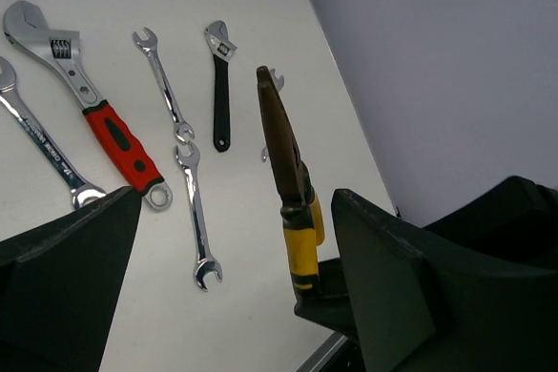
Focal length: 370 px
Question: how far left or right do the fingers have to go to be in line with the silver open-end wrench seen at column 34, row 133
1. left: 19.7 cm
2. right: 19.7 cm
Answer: 1. left: 19.7 cm

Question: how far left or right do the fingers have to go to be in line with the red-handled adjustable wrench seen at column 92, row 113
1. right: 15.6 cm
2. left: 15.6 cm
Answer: 2. left: 15.6 cm

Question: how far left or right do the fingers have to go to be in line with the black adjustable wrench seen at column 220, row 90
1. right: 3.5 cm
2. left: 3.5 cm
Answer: 2. left: 3.5 cm

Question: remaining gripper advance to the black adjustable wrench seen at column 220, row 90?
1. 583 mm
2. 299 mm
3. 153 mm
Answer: 2. 299 mm

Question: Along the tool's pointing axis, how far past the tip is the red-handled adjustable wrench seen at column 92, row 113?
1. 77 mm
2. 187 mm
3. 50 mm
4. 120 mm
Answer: 2. 187 mm

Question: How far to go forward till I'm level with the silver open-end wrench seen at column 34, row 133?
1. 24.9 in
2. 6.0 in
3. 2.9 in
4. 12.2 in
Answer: 2. 6.0 in

